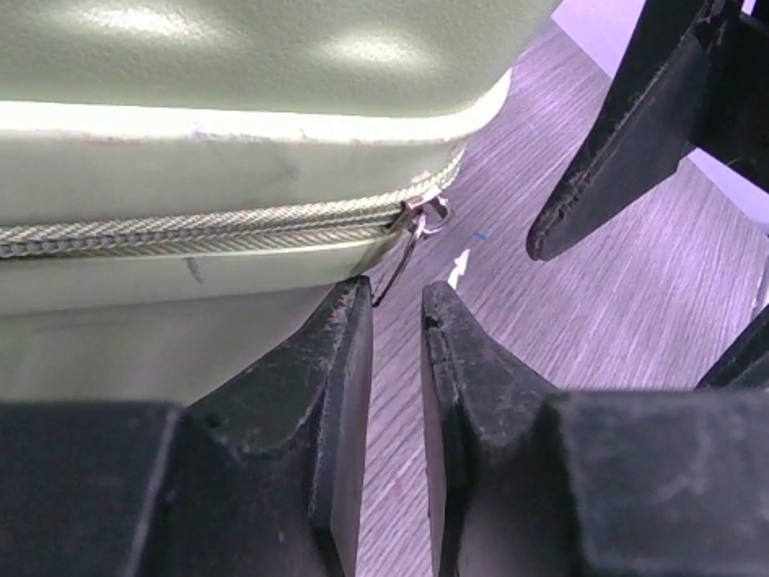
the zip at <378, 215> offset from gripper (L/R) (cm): left 0.2
